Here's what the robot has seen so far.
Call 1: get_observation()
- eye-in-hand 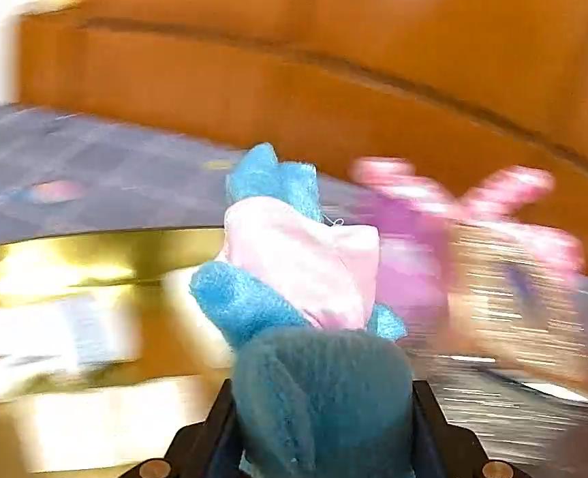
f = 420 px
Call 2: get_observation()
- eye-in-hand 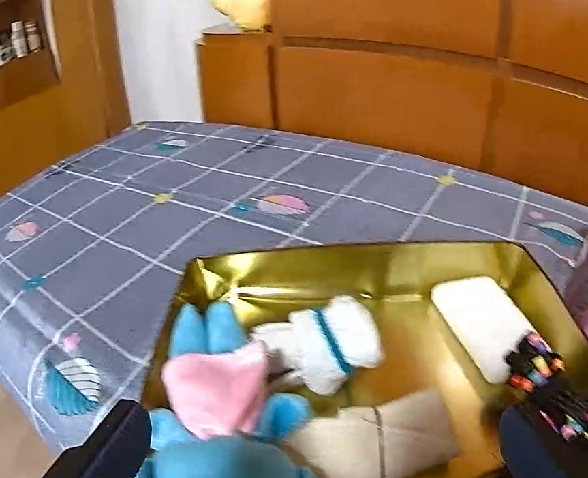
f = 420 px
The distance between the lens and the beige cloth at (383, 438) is 8.1 inches.
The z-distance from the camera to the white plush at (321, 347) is 9.4 inches.
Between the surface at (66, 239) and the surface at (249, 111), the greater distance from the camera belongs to the surface at (249, 111).
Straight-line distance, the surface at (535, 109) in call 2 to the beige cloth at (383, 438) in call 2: 19.4 inches.
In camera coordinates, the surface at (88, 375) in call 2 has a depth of 11.4 inches.
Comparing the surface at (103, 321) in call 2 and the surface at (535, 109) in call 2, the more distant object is the surface at (535, 109) in call 2.
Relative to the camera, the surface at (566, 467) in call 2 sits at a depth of 2.5 inches.
